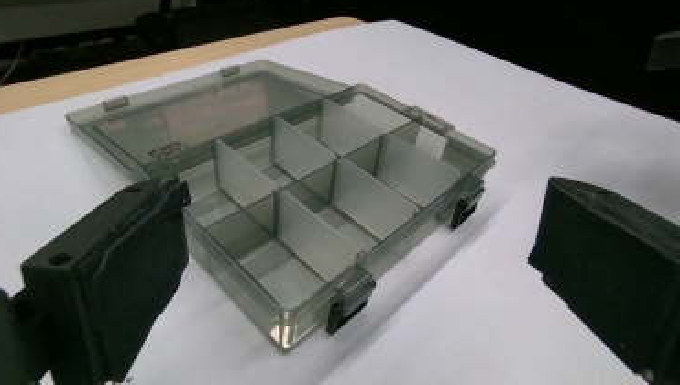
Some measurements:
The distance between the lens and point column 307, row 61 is 0.465 metres.
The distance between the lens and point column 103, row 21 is 1.365 metres.
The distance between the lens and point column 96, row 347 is 0.061 metres.
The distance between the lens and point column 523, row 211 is 0.299 metres.
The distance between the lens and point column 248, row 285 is 0.176 metres.
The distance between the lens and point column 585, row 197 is 0.084 metres.
